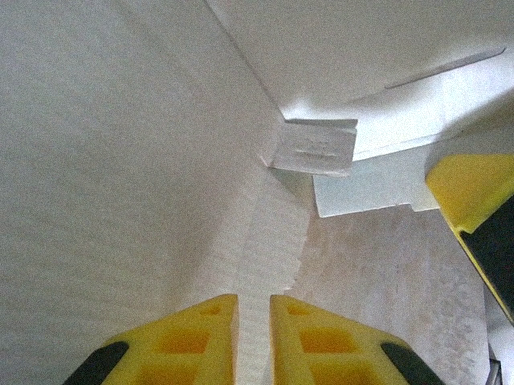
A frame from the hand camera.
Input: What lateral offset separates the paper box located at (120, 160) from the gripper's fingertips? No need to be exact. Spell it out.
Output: Forty millimetres to the left
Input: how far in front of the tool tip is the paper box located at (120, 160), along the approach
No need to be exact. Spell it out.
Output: Twenty millimetres
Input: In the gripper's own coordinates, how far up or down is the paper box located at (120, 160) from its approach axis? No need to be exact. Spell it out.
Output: Forty millimetres up
